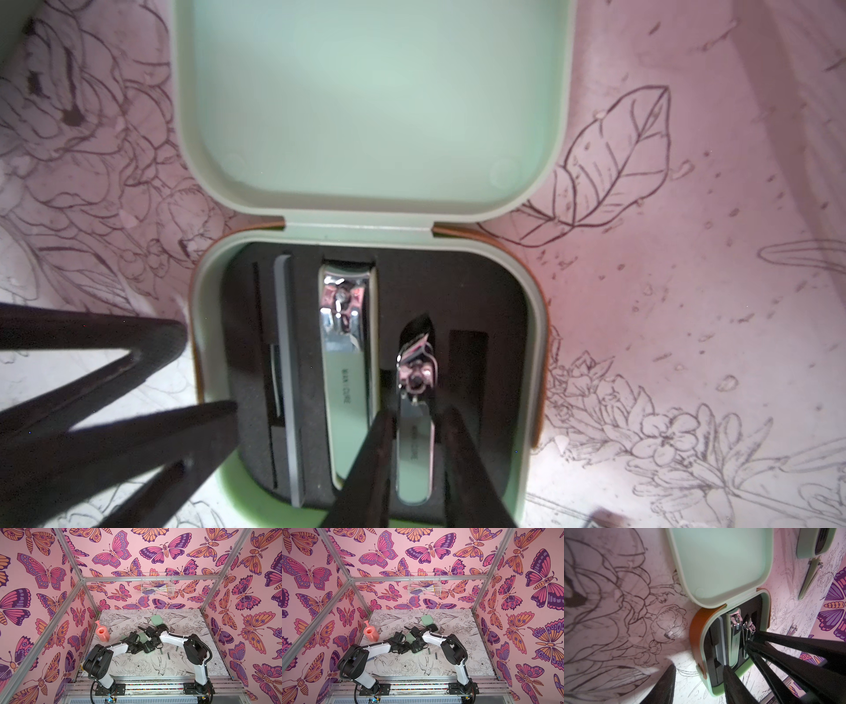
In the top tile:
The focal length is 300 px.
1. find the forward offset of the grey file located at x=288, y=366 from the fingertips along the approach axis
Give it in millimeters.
11 millimeters
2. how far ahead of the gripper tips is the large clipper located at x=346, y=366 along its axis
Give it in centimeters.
1 centimeter
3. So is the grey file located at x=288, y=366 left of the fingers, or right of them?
left
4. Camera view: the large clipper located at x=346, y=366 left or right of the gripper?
left
